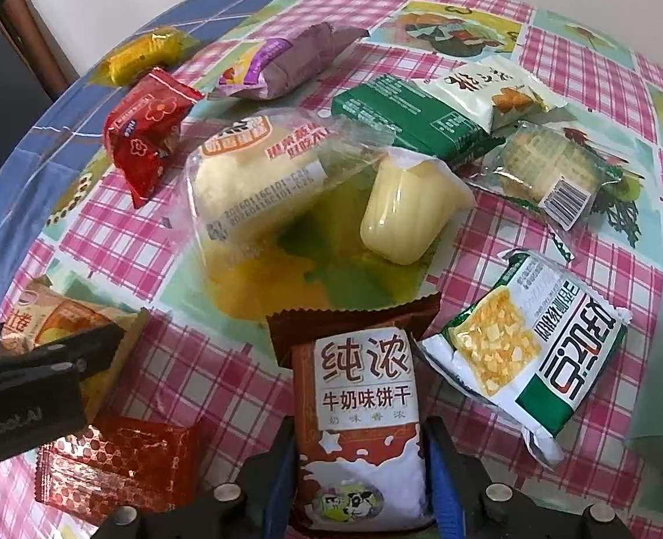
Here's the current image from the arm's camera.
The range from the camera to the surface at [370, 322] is 11.6 cm.
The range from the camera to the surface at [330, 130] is 12.9 cm.
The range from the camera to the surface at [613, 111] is 18.8 cm.
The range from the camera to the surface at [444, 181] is 12.6 cm.
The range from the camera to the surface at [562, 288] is 11.0 cm.
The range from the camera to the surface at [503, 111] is 17.3 cm.
